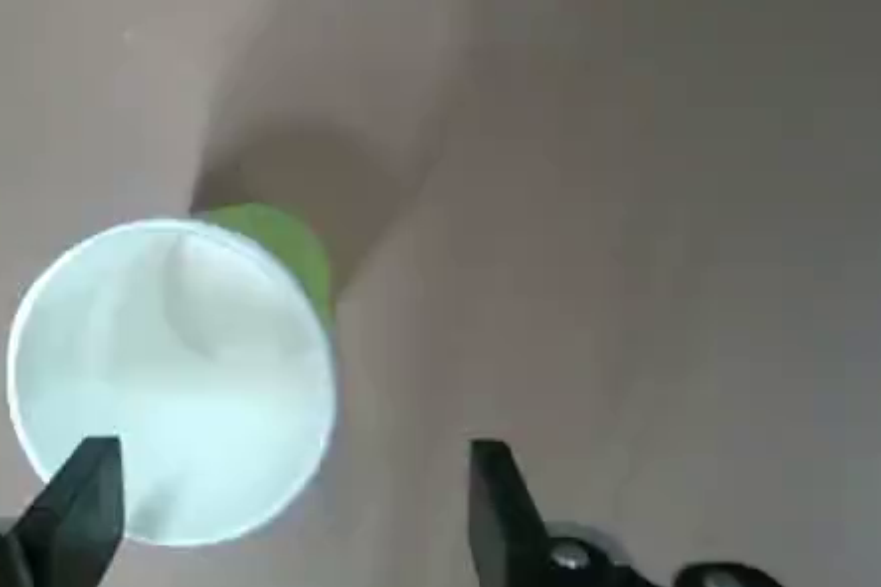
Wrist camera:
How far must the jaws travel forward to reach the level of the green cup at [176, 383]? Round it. 3 inches along the approach axis.
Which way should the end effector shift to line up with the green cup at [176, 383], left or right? That's left.
